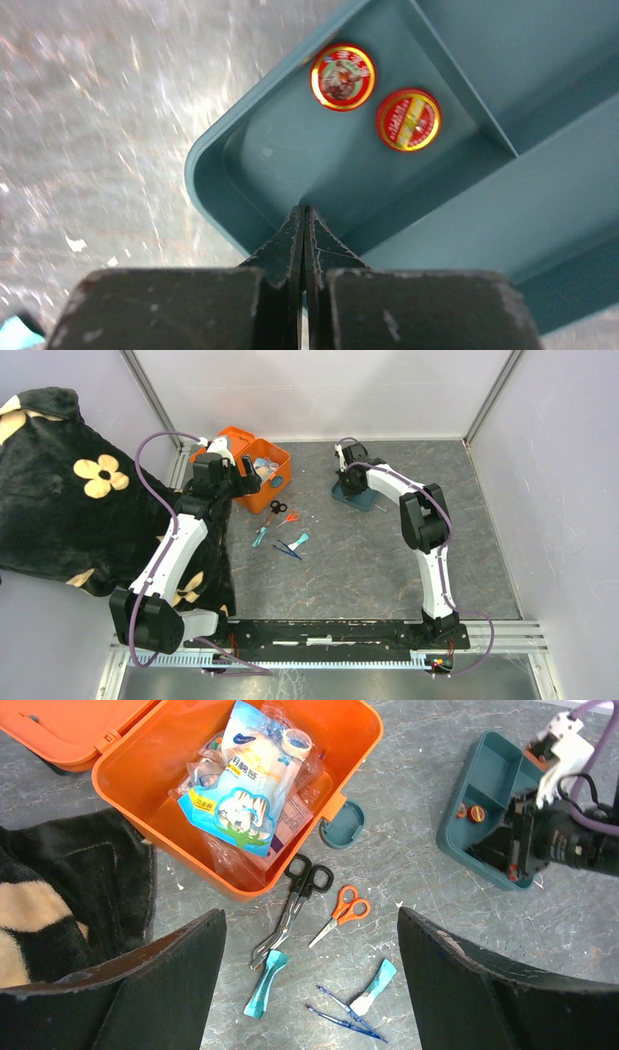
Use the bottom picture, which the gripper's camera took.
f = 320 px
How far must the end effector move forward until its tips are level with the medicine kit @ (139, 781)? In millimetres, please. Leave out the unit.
171

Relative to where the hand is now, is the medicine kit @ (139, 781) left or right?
left

